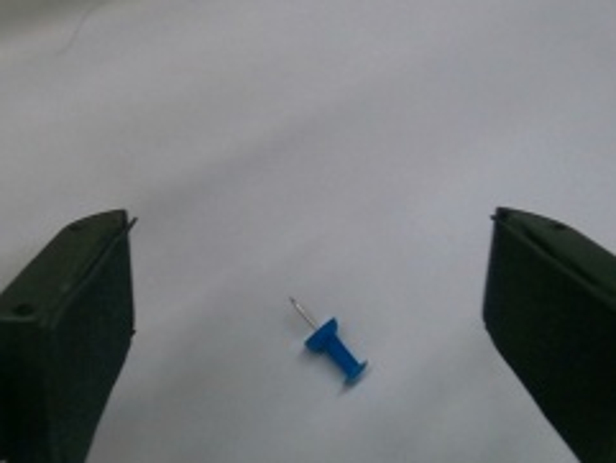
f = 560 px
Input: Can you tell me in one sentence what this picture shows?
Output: A blue pushpin lies on a plain whitish surface between the two dark jaws of a gripper.
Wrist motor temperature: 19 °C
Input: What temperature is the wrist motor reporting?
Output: 19 °C
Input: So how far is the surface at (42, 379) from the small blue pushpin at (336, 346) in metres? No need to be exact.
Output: 0.07 m.
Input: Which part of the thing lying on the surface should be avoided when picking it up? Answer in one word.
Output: Tip
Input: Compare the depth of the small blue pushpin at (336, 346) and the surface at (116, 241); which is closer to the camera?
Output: The surface at (116, 241).
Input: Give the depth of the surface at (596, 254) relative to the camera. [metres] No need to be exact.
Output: 0.09 m.
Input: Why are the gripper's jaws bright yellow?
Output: The gripper's jaws aren't yellow; they are dark, close to black.
